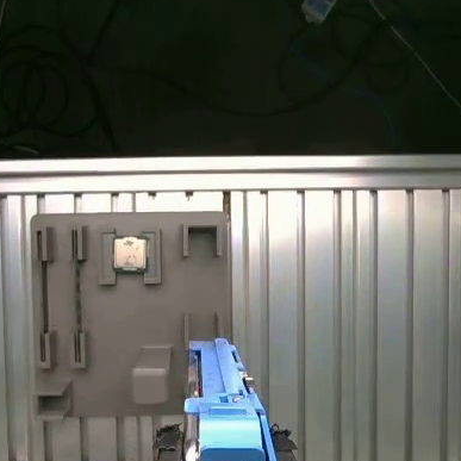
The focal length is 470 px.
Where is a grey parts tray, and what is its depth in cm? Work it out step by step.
Pixel: (130, 286)
Edges: (129, 213), (135, 415)
Apparent size = √((135 − 129)² + (415 − 213)²) = 202 px
Real size ≈ 21.3 cm
Distance from the camera = focal length × real size / apparent size = 470 × 21.3 / 202 = 49.6 cm
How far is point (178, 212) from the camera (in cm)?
49.2
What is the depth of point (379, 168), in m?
0.50
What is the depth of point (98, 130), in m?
1.30
